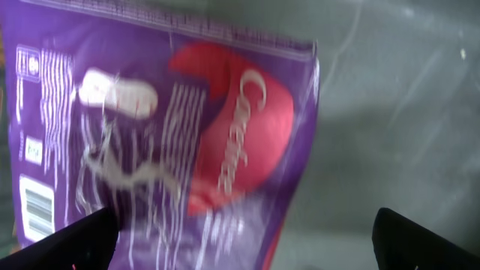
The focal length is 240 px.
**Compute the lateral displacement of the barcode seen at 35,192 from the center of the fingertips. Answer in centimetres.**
left by 8.4 cm

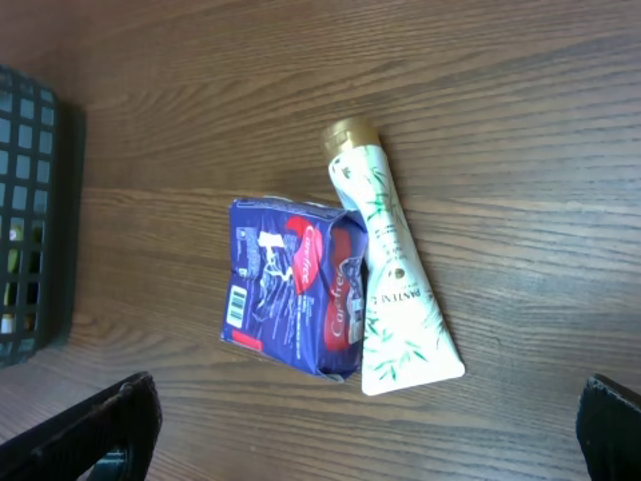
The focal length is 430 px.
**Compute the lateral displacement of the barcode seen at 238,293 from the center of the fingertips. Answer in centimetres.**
left by 10.7 cm

